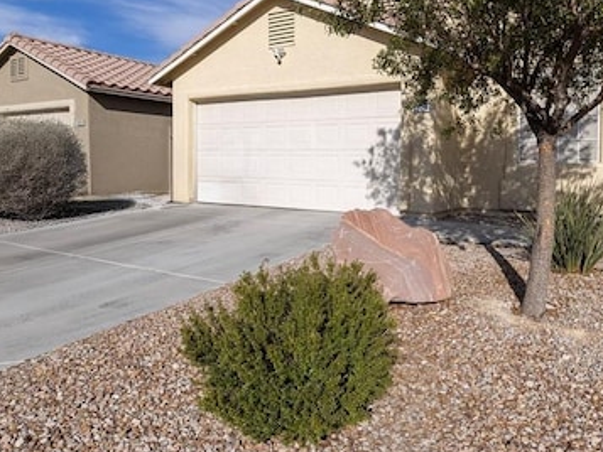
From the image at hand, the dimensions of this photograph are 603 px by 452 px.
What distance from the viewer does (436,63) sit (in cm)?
575

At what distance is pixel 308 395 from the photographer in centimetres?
343

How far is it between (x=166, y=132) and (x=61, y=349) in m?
14.0

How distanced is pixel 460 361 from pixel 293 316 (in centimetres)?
167

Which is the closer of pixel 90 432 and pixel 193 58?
pixel 90 432

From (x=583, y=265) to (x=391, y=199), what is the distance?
16.6 feet

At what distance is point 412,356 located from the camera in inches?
182

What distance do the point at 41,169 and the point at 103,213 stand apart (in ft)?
5.41

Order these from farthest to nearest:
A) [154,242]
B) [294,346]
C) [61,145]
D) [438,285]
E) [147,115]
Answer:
1. [147,115]
2. [61,145]
3. [154,242]
4. [438,285]
5. [294,346]

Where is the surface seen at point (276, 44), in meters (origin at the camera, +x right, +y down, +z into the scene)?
(-0.54, -4.05, 12.60)

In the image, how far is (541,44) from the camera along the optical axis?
4866 mm

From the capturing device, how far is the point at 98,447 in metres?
3.68

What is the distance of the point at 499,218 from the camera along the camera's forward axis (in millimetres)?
10883

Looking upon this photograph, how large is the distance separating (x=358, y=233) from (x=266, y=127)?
766cm

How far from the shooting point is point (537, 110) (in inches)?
208

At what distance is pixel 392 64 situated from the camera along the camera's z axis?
6164mm

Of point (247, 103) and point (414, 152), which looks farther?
point (247, 103)

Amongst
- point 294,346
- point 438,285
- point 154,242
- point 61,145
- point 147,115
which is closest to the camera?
point 294,346

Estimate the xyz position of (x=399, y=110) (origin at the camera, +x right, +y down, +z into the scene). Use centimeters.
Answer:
(193, -227, 1089)

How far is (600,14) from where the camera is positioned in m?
3.75

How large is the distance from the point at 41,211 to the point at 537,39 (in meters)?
11.0

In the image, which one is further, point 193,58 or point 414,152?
point 193,58

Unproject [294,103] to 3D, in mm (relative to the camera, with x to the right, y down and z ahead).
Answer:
(-124, -2737, 12639)
